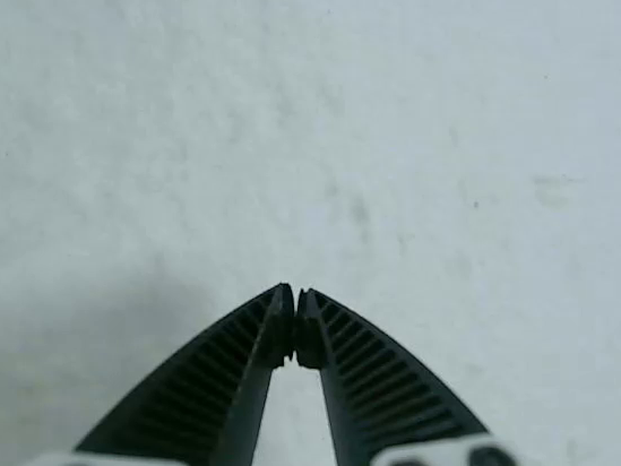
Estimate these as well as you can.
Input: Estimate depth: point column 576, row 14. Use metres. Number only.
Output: 0.266
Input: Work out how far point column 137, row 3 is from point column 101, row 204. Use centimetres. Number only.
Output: 8.3
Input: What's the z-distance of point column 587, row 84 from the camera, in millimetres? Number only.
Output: 253
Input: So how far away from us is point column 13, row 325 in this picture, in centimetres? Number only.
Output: 16.2
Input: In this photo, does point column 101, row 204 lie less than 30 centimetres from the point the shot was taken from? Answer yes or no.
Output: yes
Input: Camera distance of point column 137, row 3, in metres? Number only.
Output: 0.203
